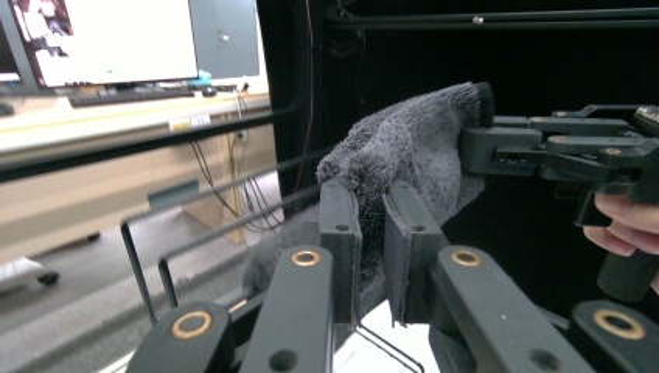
Prompt: Between the towel at (x=412, y=156) and the spot at (x=27, y=56), which is further from where the shot was taken?
Response: the spot at (x=27, y=56)

Prompt: Determine the distance from the towel at (x=412, y=156) to the spot at (x=101, y=193). Answer in meters.
Response: about 1.33m

Prompt: In this picture, how far from the camera is the spot at (x=98, y=16)? Answer in meters.
Response: about 1.28m

Prompt: The spot at (x=384, y=39) or the spot at (x=246, y=168), farther from camera?
Response: the spot at (x=246, y=168)

Prompt: From where this photo was taken, how far away is the spot at (x=101, y=193)? Answer in meters.
Response: about 1.18m

Prompt: Tell me how far it is between the spot at (x=384, y=39) and the spot at (x=246, y=168). Answer in meters.
Response: about 0.84m

Prompt: I want to know how far the spot at (x=327, y=103) is from the camera. Answer in meters.
Response: about 1.37m

Prompt: what depth is the spot at (x=292, y=76) at
Answer in meters.
Response: about 1.31m

